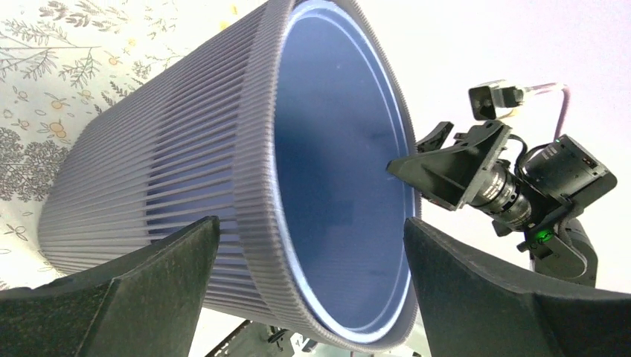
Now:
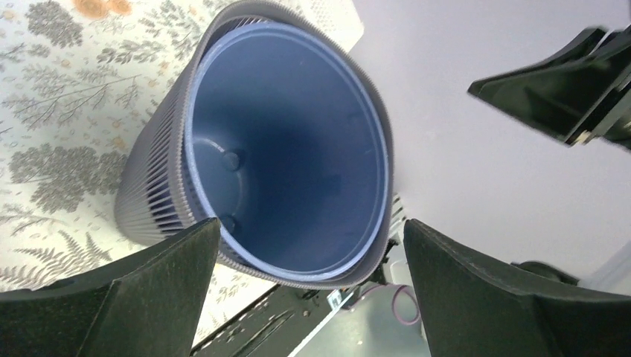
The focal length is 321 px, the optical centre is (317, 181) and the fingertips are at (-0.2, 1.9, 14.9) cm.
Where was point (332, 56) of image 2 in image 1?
[376, 63]
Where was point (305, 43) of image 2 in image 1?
[354, 41]
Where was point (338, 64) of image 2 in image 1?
[378, 74]
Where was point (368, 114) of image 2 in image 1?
[397, 136]
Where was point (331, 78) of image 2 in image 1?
[364, 89]
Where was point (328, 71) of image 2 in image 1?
[365, 80]
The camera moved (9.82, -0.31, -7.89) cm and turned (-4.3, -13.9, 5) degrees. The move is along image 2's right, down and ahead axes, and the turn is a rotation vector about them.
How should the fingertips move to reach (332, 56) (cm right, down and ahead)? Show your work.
In image 1: (376, 63)
Lens distortion: small
Corrected for the turn = (376, 63) rotated by (4.3, 13.9, -5) degrees = (452, 15)
Shift in x = 452 - 332 = 120 px
Pixels from centre = 452 - 317 = 135 px
Depth = (focal length * move right - pixels from centre * move ahead) / shift = (321 * 9.82 - 135 * (-7.89)) / 120 = (3152.22 - (-1065.15)) / 120 = 4217.37 / 120 = 35.1 cm
Right of the camera: about 1.7 cm
Down from the camera: about -13.9 cm
From the fingertips = (right, down, depth) - fingertips = (1.7, -13.9, 35.1) - (-0.2, 1.9, 14.9) = (1.9, -15.8, 20.2) cm
Between the fingers? no
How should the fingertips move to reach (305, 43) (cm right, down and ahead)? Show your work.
In image 1: (354, 41)
Lens distortion: small
Corrected for the turn = (354, 41) rotated by (4.3, 13.9, -5) degrees = (425, -4)
Shift in x = 425 - 305 = 120 px
Pixels from centre = 425 - 317 = 108 px
Depth = (focal length * move right - pixels from centre * move ahead) / shift = (321 * 9.82 - 108 * (-7.89)) / 120 = (3152.22 - (-852.12)) / 120 = 4004.34 / 120 = 33.4 cm
Right of the camera: about -1.2 cm
Down from the camera: about -14.5 cm
From the fingertips = (right, down, depth) - fingertips = (-1.2, -14.5, 33.4) - (-0.2, 1.9, 14.9) = (-1.0, -16.4, 18.5) cm
Between the fingers? no
